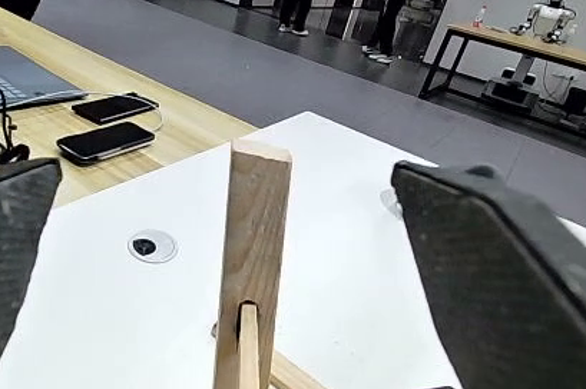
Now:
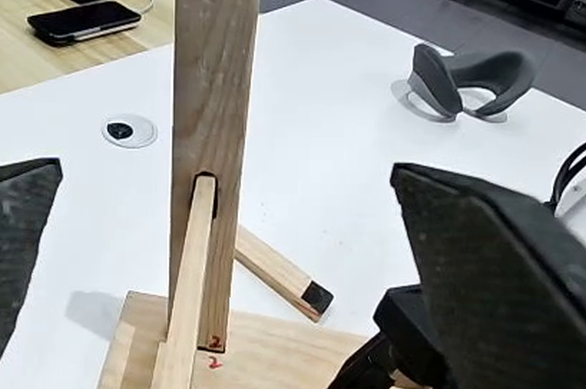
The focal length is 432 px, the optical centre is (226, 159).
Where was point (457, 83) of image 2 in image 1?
hidden
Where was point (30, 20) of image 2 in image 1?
[58, 143]
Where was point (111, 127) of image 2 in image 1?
[136, 244]
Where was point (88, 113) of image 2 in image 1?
[114, 230]
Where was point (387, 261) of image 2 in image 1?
[400, 368]
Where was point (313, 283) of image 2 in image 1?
out of view
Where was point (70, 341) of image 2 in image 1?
out of view
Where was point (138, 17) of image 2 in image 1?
[152, 136]
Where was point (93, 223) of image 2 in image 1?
[128, 339]
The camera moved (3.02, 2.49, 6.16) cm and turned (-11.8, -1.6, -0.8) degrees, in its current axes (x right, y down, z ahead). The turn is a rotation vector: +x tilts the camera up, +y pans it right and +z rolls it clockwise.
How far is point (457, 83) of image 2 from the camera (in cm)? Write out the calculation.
Same point in image 1: hidden, so can't triangulate
Estimated depth ≈ 66.5 cm
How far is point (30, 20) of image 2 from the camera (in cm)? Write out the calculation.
Same point in image 1: (58, 143)
Lens distortion: small
Without the rotation = (58, 143) rotated by (11.8, 1.6, 0.8) degrees = (68, 50)
Shift in x = 68 − 30 = 38 px
Pixels from centre = 68 − 226 = -158 px
Depth = (focal length × move right − pixels from centre × move ahead) ÷ shift = (432 × 3.02 − (-158) × 6.16) ÷ 38 = (1304.64 − (-973.28)) ÷ 38 = 2277.92 ÷ 38 = 59.9 cm
